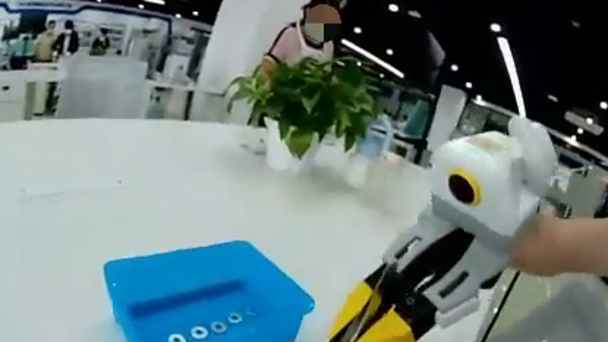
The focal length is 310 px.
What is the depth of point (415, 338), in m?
0.190
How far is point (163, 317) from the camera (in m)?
0.248
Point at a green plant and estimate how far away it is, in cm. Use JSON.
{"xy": [315, 99], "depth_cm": 67.2}
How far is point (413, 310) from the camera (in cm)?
19.3
